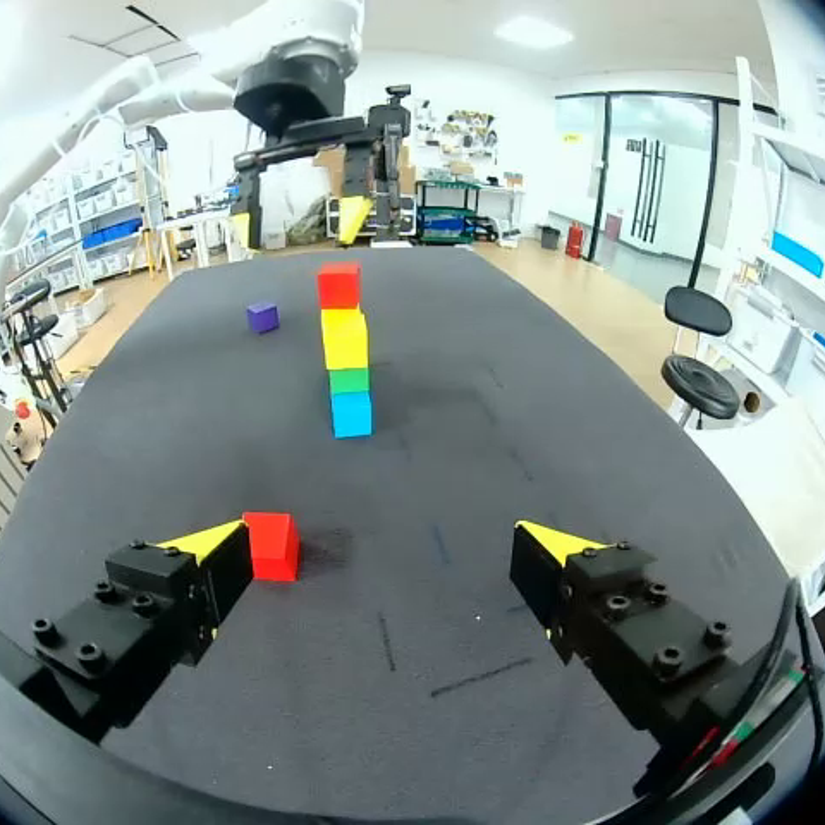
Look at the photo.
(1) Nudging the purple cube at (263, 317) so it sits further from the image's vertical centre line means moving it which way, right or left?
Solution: Left.
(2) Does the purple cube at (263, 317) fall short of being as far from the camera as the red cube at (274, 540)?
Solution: No.
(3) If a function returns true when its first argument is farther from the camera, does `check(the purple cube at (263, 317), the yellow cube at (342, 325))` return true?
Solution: Yes.
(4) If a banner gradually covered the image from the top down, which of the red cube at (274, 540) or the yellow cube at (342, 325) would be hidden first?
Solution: The yellow cube.
